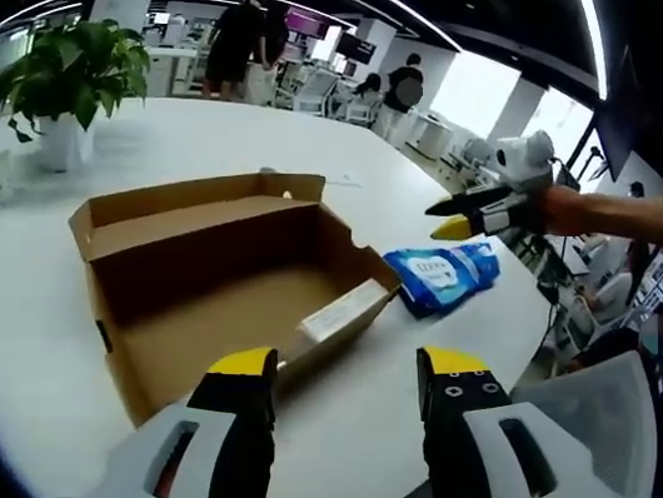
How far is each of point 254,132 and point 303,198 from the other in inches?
18.31

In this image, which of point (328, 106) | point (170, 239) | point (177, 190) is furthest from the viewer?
point (328, 106)

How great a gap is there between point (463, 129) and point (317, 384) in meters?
5.329

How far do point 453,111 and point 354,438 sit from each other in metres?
5.762

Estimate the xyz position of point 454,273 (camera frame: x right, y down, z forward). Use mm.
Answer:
(218, 46, 435)

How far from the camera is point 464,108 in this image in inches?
168.19

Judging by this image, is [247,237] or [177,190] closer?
[247,237]

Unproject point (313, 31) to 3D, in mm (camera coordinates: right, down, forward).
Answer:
(-285, -2696, 2488)

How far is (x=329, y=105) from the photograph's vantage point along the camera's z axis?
9.285ft

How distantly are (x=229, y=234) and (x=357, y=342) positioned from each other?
19.5cm

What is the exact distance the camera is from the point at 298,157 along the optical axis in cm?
66.4

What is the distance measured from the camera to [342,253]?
339 mm

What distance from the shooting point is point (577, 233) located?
23.1 cm

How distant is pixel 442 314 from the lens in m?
0.398

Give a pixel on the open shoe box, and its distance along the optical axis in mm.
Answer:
(222, 274), 300 mm

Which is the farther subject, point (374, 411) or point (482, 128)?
point (482, 128)

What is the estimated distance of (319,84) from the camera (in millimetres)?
2299

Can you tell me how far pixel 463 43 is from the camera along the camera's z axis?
12.260 feet
